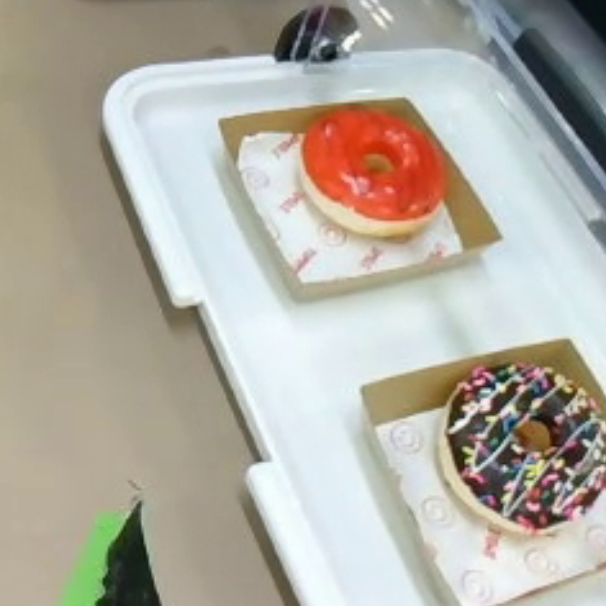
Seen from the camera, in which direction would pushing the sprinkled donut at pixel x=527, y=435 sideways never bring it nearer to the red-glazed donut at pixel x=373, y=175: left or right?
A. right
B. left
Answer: A.
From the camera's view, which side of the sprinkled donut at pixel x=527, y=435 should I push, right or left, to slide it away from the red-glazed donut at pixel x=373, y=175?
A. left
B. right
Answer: A.
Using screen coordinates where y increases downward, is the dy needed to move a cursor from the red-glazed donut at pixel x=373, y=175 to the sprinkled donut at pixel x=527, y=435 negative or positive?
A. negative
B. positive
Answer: B.
